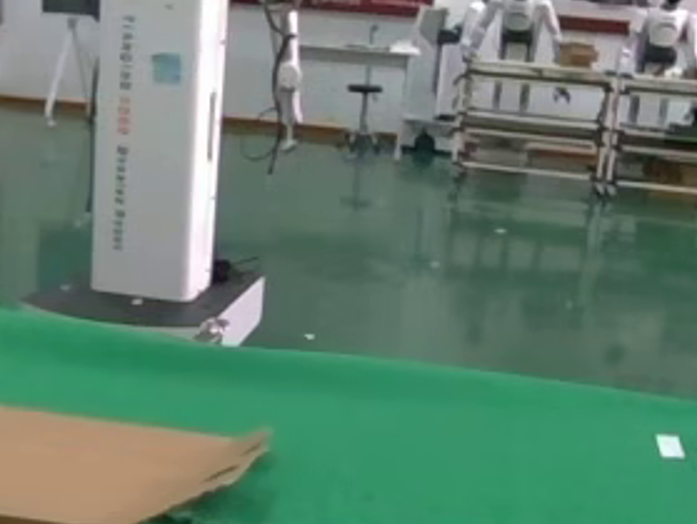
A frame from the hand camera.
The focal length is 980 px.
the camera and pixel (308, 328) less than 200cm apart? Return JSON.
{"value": false}
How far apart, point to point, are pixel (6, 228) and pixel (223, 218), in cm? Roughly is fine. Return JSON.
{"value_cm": 102}
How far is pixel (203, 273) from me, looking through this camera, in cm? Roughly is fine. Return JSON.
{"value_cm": 275}
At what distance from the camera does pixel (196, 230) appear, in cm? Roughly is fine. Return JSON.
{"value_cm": 264}
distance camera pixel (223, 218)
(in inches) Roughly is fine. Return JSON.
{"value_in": 189}
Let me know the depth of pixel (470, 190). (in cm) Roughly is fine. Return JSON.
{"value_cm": 572}
